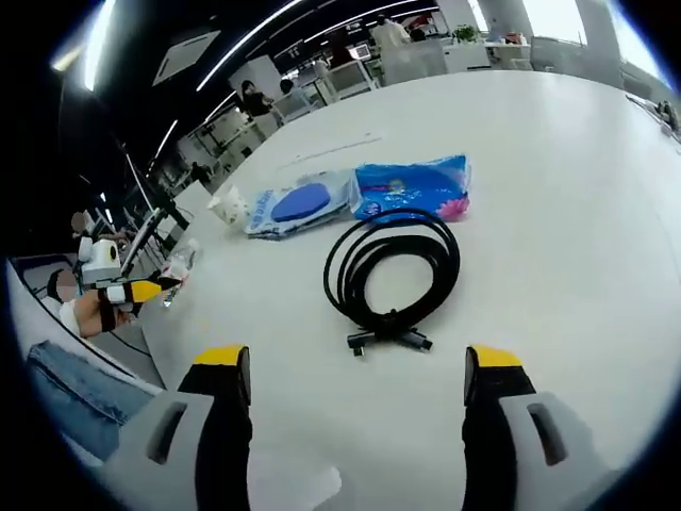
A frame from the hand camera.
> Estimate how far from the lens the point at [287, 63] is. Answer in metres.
2.612 m
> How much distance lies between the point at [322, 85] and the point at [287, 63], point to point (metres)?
0.742 m
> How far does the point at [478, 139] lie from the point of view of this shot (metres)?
0.280 m
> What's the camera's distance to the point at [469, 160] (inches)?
10.1 in
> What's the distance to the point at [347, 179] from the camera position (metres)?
0.323 m
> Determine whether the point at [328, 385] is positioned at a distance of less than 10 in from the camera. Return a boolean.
True
